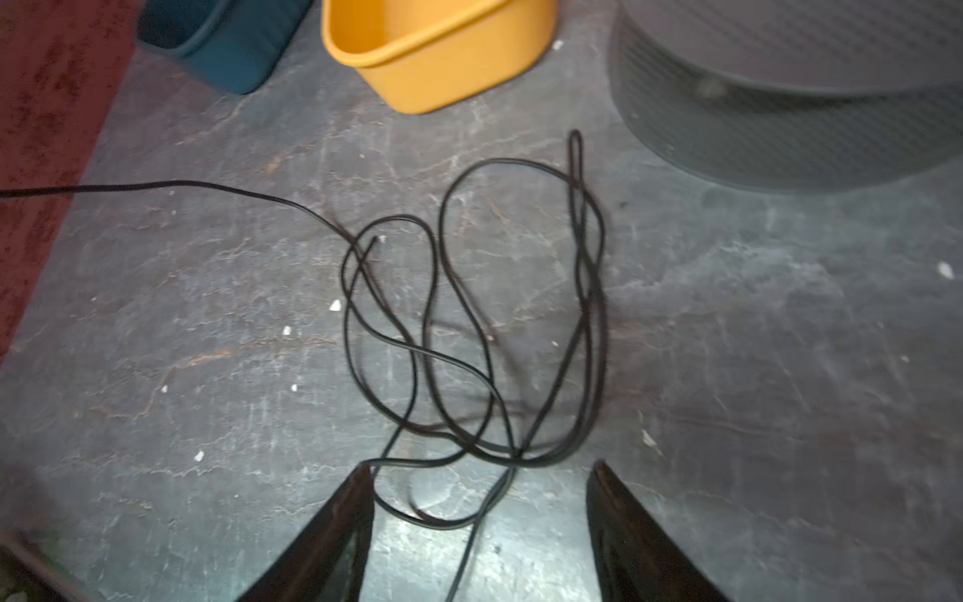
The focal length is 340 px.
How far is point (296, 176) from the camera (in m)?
0.310
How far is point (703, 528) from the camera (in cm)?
15.1
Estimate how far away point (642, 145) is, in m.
0.203
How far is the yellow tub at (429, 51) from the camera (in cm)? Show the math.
True span: about 13.6 cm
Edge pixels: (333, 56), (538, 56)
Span in the image = 538 - 333 = 205 px
Depth = focal length * true span / span in the image = 340 * 13.6 / 205 = 22.6 cm
